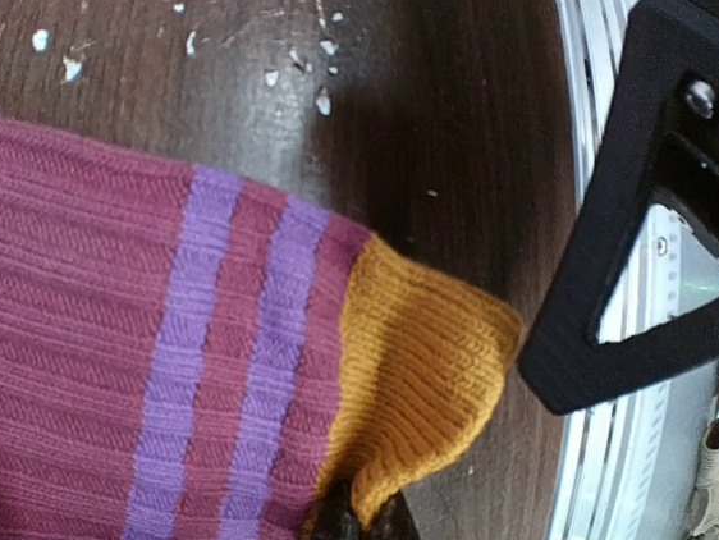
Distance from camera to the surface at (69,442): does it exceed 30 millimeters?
yes
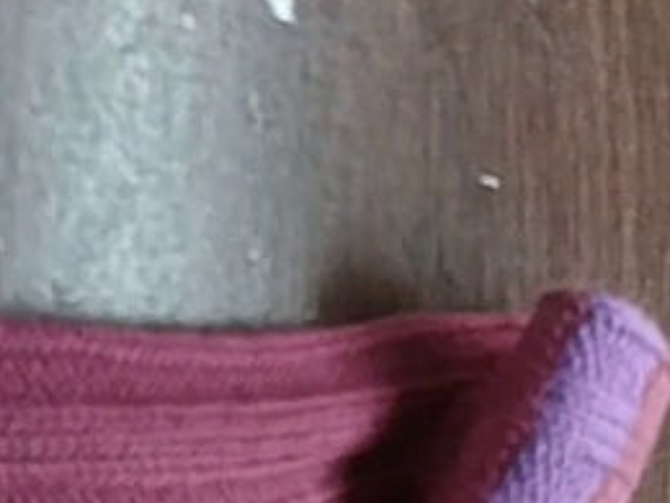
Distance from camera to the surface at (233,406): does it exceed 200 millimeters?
no
